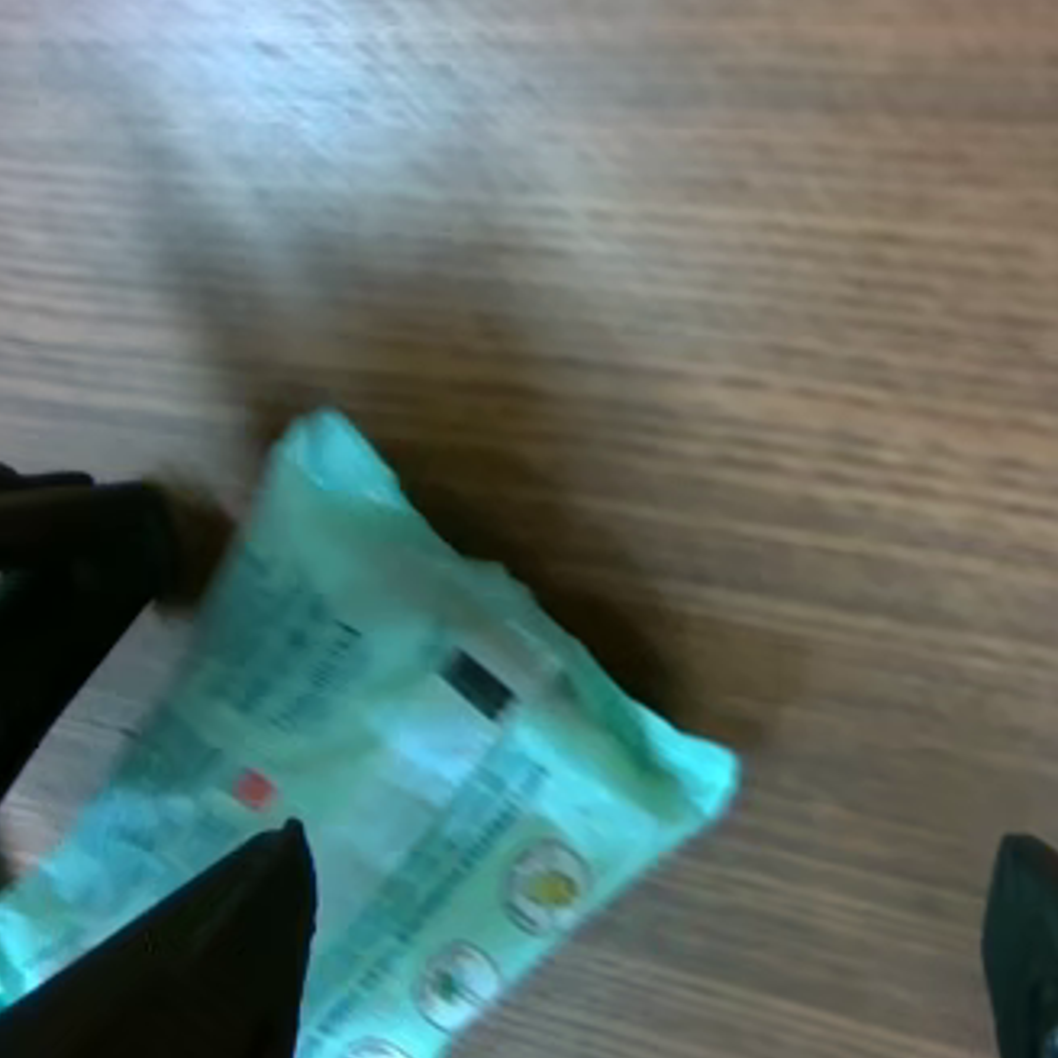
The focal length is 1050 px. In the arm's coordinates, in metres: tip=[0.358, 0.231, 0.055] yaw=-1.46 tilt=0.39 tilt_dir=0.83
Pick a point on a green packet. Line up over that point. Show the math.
Green packet: at (388, 711)
Where the gripper would land: (764, 674)
Error right in the picture ≈ -0.047 m
Error up in the picture ≈ -0.002 m
Picture right, in the arm's axes = (cos(yaw), sin(yaw)) = (cos(-1.46), sin(-1.46)) = (0.111, -0.994)
Picture up, in the arm's axes = (-sin(yaw), cos(yaw)) = (0.994, 0.111)
Move = error right × picture right + error up × picture up = -0.047 × (0.111, -0.994) + (-0.002) × (0.994, 0.111) = (-0.007, 0.046) m
Goal = tip + move = (0.358, 0.231) + (-0.007, 0.046) = (0.351, 0.277) m
Distance to move = √((-0.007)² + 0.046²) = 0.047 m
Already lined up (within 0.02 m)? 0.047 ≥ 0.02, so no
